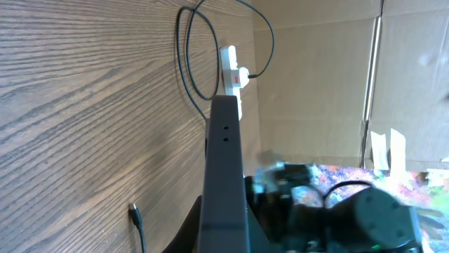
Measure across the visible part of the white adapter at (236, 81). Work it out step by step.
Physical size ≈ 6.5 cm
Endpoints: (224, 83), (248, 81)
Apparent size = √((248 - 224)² + (83 - 81)²) = 24 px
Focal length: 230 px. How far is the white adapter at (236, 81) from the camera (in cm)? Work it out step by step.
Distance = focal length × physical size / apparent size = 230 × 6.5 / 24 = 62.3 cm
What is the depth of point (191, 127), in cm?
44.7
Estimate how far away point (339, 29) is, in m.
0.819
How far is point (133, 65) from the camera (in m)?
0.297
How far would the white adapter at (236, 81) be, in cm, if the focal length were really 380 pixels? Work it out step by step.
Distance = focal length × physical size / apparent size = 380 × 6.5 / 24 = 102.9 cm
